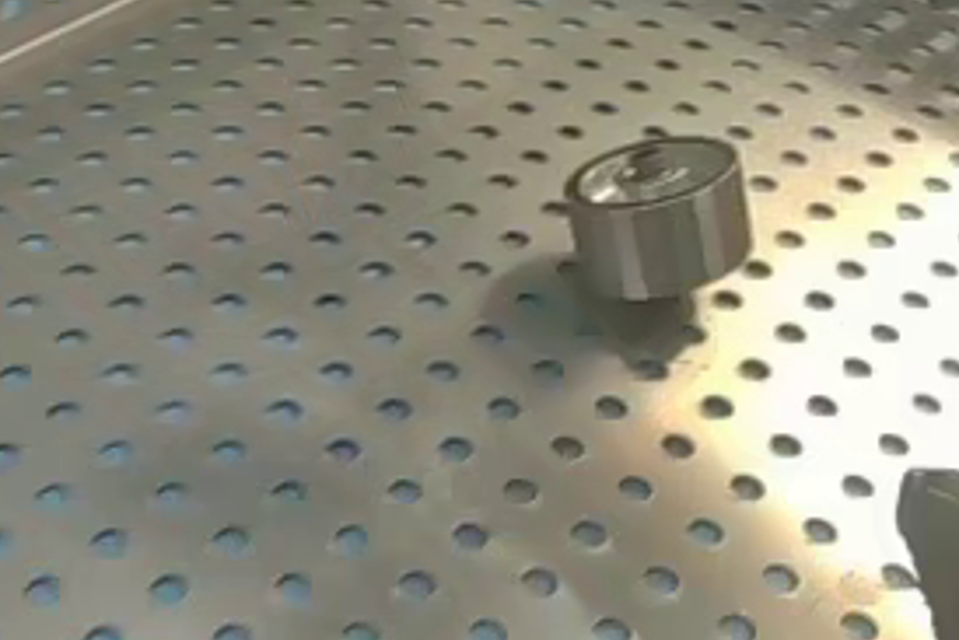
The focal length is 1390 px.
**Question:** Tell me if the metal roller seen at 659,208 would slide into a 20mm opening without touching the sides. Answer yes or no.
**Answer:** No

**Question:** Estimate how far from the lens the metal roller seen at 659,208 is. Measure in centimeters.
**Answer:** 27.0cm

